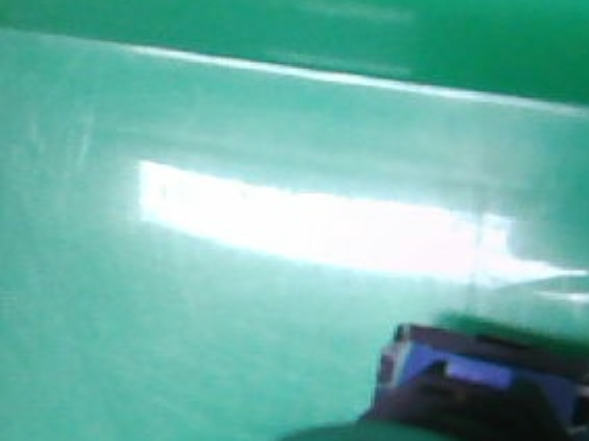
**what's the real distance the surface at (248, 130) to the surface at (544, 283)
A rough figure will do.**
About 6 centimeters.

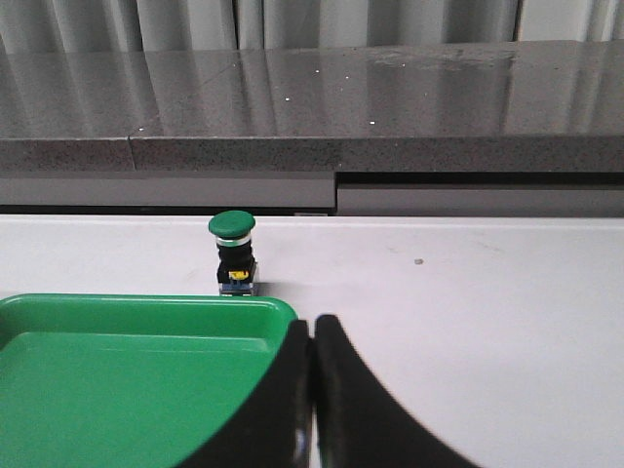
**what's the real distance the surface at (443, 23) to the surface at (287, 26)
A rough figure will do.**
About 32 centimeters.

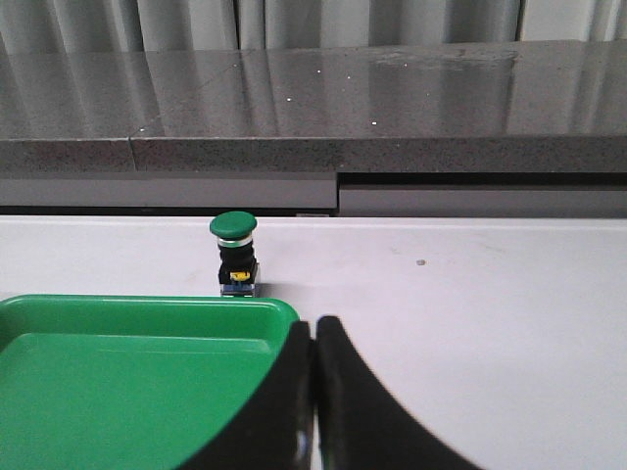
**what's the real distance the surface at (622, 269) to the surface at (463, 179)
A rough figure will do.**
About 17 centimeters.

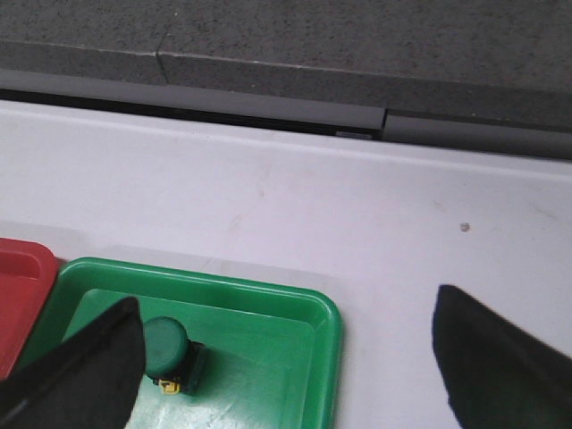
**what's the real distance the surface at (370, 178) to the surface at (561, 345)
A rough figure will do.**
About 22 centimeters.

